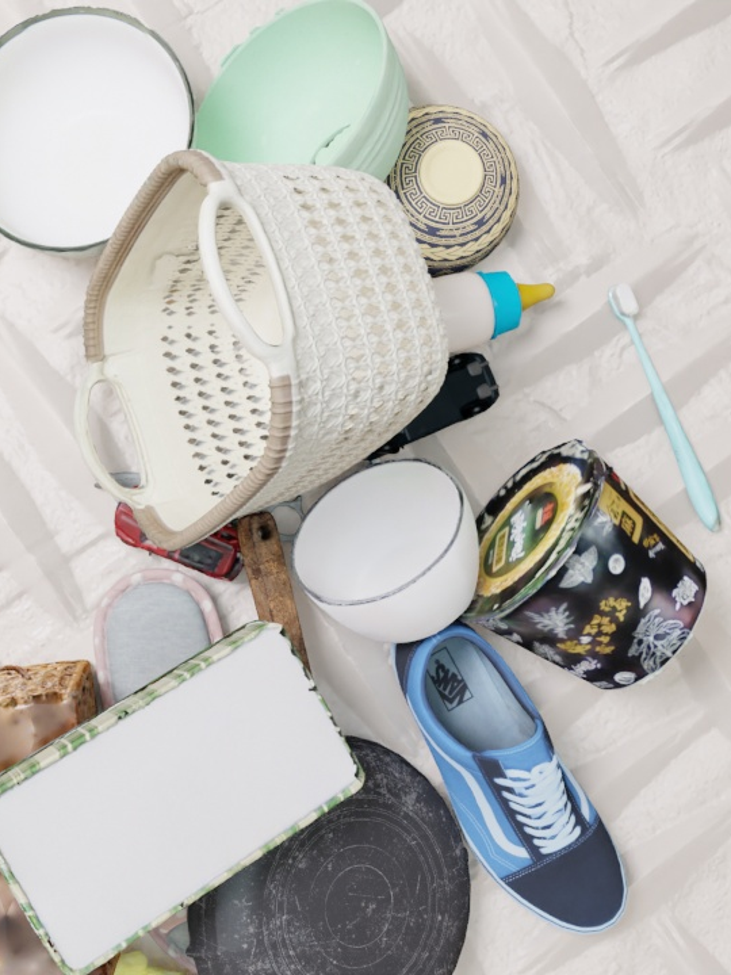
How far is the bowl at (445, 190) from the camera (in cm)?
80.5
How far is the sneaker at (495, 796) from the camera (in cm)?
79.0
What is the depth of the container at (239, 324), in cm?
70.9
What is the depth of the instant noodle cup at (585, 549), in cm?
78.2
